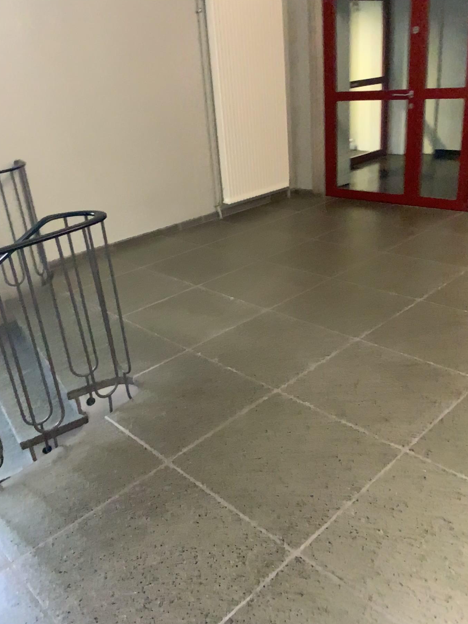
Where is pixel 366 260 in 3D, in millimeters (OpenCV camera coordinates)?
(1027, -395, 4238)

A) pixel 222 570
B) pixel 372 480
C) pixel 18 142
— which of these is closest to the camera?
pixel 222 570

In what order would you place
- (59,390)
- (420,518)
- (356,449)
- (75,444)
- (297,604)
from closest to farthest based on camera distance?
(297,604)
(420,518)
(356,449)
(75,444)
(59,390)

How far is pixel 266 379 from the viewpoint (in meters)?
2.78

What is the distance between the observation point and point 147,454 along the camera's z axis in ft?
7.65

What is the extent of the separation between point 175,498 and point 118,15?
411 centimetres

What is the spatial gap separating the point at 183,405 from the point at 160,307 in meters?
1.21

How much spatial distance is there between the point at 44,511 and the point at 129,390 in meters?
0.84

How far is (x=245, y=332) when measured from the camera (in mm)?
3271

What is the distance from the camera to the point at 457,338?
297cm

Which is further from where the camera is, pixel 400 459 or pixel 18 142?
pixel 18 142

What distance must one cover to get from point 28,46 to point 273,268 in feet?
8.20

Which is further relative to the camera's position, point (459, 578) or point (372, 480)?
point (372, 480)

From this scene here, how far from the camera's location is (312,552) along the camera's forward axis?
5.86ft

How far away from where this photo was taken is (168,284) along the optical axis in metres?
4.11

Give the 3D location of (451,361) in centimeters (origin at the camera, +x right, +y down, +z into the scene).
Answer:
(110, 25, 276)

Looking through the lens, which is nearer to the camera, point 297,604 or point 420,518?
point 297,604

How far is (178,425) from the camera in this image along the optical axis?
2497 mm

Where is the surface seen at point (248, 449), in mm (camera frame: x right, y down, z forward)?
(59, 575, 2305)

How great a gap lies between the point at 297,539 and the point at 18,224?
3.47 meters

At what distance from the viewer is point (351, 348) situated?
2.99 meters

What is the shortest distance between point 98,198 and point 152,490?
3317mm

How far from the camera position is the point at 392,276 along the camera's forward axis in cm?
390
